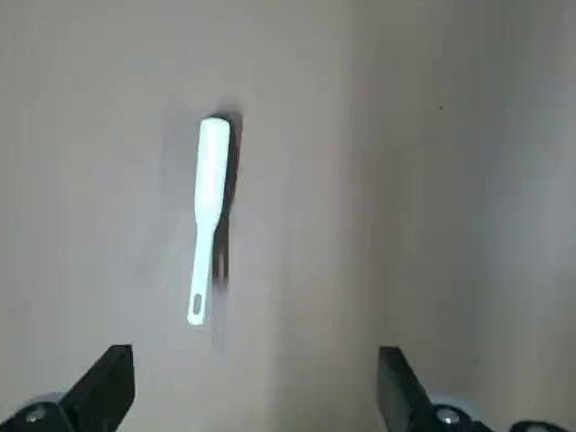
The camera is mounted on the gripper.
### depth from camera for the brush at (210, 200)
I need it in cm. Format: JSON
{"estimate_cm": 57.0}

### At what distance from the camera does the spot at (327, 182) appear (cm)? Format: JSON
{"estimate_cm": 61.1}

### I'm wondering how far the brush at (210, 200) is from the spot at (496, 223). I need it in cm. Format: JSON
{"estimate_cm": 41.8}

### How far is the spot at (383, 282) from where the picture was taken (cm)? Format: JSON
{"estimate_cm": 63.3}

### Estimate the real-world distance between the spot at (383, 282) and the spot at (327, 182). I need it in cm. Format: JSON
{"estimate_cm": 17.4}

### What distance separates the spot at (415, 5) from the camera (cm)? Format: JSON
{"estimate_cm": 57.4}

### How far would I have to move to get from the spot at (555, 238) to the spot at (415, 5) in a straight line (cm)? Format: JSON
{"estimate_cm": 39.5}

